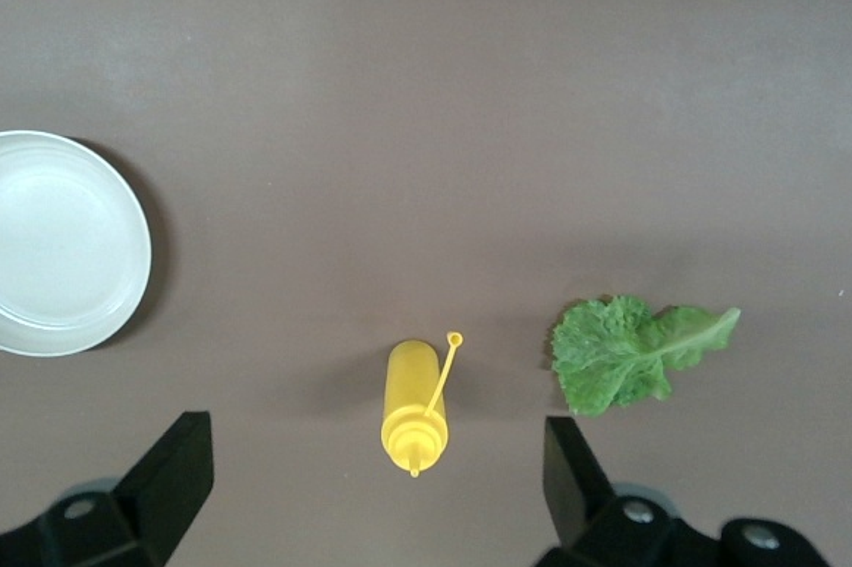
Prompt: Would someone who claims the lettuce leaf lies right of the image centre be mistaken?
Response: no

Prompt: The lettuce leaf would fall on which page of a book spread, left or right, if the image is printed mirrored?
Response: left

